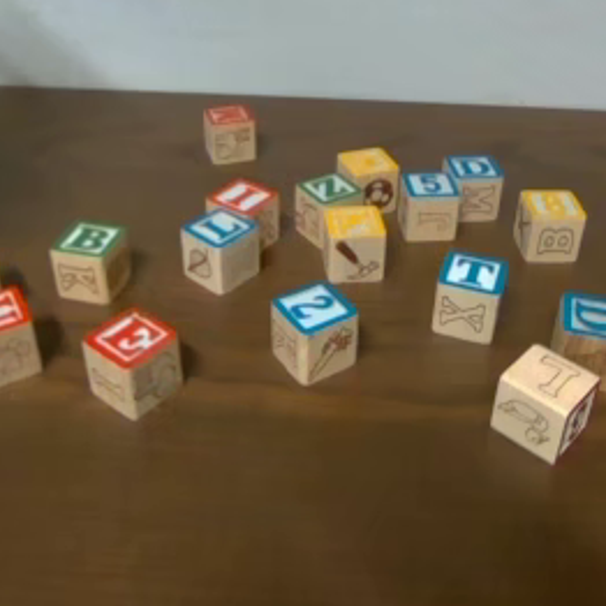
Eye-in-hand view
(1) If the arm adds an item to the left end of the row formed by the red-lettered cube at [130, 348] and the blue-lettered cube at [315, 320], which one does it go next to, the blue-lettered cube at [315, 320] or the red-lettered cube at [130, 348]?
(1) the red-lettered cube
(2) the blue-lettered cube
Solution: 1
(2) If the blue-lettered cube at [315, 320] and the red-lettered cube at [130, 348] were packed into a tray keeping their left-to-right order from the photo, which end would the red-lettered cube at [130, 348] go in, left or right?
(1) right
(2) left
Solution: 2
